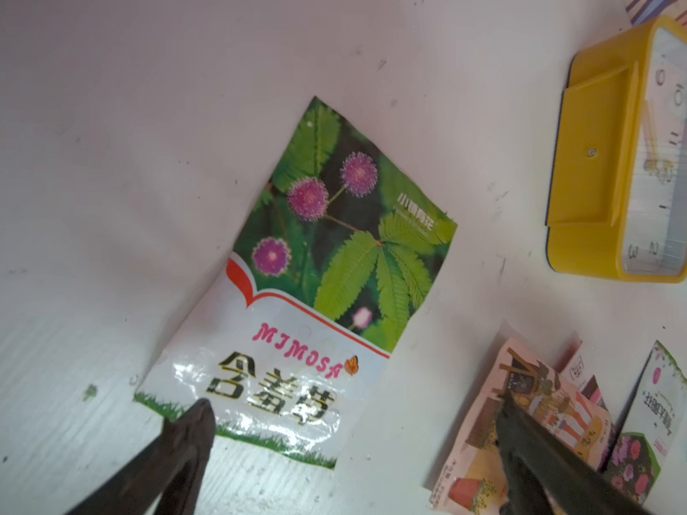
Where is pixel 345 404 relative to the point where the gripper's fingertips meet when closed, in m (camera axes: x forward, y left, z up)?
(0.062, 0.001, -0.026)

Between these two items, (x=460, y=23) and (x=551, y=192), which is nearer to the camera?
(x=460, y=23)

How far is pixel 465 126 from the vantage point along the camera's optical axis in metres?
0.166

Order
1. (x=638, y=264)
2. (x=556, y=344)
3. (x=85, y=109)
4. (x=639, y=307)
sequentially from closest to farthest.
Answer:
(x=85, y=109), (x=638, y=264), (x=556, y=344), (x=639, y=307)

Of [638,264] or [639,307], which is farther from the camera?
[639,307]

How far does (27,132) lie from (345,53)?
12.7cm

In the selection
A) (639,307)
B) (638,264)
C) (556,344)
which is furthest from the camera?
(639,307)

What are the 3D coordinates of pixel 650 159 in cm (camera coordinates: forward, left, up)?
(18.5, -20.4, 6.1)

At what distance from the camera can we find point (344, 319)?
0.490 feet

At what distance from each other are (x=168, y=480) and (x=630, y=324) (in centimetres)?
35.3

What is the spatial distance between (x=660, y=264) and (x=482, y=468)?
18.7 centimetres

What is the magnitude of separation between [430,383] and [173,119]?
0.606 feet

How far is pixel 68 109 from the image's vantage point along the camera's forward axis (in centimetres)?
10.5

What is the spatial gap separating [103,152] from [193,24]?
0.059 metres

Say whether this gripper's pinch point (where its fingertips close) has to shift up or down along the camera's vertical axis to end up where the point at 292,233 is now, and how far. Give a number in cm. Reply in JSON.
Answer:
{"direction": "up", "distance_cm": 6.0}

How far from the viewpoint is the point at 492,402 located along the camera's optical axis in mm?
194

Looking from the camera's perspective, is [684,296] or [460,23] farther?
[684,296]

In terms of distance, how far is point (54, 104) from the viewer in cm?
10.3

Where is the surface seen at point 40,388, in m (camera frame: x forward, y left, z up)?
(0.111, 0.113, -0.046)

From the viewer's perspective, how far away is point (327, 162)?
0.138 metres

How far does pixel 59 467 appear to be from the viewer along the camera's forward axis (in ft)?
0.380

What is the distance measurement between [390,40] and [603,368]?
0.297 m

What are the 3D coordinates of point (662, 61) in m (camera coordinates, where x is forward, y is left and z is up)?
(0.172, -0.199, 0.115)

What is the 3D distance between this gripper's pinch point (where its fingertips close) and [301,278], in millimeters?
64

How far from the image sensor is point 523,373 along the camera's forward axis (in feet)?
0.658

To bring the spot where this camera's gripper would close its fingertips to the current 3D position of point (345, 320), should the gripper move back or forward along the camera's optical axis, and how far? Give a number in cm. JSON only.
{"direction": "forward", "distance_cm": 5.4}

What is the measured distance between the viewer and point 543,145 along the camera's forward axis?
7.49 inches
